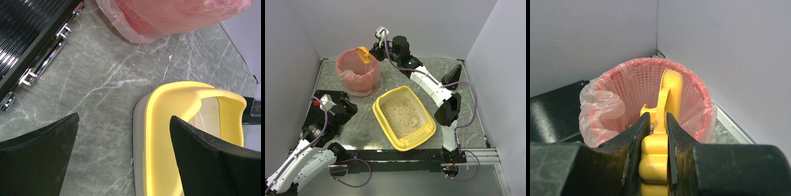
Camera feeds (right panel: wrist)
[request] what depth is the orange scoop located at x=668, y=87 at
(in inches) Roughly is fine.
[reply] 8
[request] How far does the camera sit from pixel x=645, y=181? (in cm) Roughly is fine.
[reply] 9
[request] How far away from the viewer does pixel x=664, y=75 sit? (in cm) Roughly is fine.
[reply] 22
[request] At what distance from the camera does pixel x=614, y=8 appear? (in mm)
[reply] 528
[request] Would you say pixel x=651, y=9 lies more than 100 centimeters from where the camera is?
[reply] no
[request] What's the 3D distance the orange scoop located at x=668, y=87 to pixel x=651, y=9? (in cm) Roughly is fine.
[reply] 52
